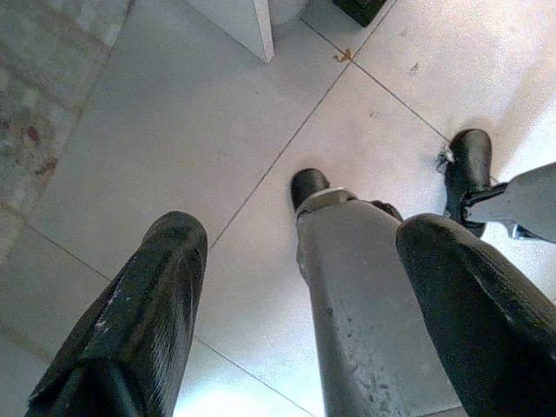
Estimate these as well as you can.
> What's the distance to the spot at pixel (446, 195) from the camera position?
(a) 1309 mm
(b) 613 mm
b
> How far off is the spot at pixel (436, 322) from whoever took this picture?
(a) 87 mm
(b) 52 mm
a
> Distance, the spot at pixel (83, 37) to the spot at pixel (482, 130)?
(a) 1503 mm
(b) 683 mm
b
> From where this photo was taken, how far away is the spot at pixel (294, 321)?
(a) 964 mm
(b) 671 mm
b
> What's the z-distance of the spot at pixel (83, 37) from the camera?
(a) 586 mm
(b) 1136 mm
a
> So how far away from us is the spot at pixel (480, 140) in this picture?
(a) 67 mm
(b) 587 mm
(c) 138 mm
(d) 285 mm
b
